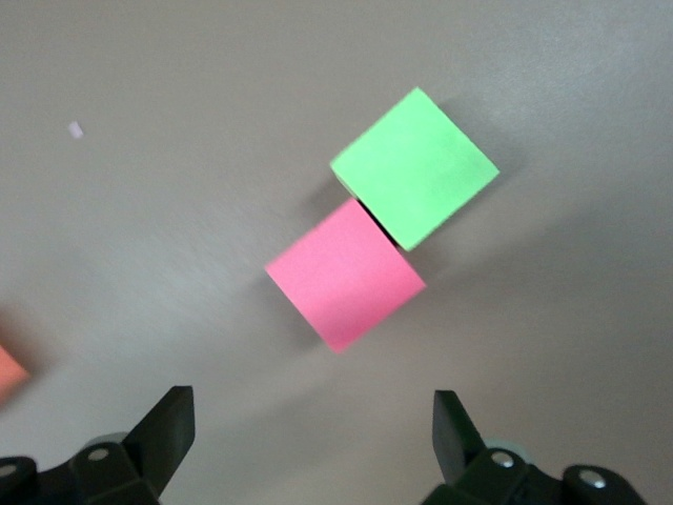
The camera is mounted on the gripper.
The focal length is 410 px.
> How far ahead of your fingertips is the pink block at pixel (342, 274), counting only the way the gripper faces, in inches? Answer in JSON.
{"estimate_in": 2.1}
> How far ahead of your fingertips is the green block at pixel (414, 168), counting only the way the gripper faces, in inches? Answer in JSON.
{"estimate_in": 2.0}
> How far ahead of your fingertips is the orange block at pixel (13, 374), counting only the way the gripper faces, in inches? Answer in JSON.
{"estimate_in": 4.7}
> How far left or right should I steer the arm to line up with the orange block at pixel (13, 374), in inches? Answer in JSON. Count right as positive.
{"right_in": -8.7}
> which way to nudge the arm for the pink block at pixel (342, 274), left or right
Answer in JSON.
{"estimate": "right"}
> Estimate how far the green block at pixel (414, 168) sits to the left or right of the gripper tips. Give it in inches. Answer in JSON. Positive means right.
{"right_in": 1.9}
